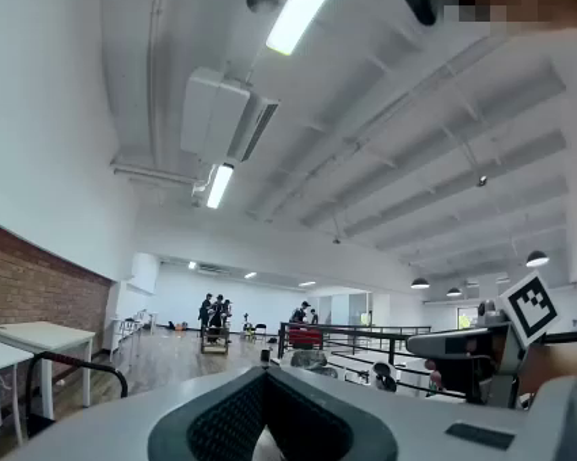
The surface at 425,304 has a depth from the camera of 234.7 in.
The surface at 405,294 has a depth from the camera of 234.1 in.
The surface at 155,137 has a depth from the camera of 88.6 in.
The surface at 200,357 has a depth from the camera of 140.3 in.
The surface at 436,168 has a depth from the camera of 124.5 in.
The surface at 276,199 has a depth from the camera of 160.2 in.
